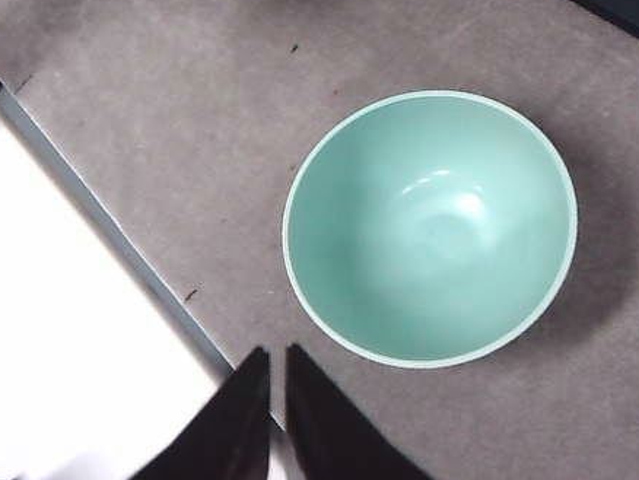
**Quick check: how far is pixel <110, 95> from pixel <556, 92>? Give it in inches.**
10.8

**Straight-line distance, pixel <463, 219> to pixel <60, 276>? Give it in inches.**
9.7

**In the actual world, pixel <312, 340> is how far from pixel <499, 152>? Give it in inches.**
5.1

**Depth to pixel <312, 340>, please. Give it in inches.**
13.3

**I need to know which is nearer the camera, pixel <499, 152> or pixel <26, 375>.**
pixel <499, 152>

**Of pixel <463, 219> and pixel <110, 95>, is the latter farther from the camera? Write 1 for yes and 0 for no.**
1

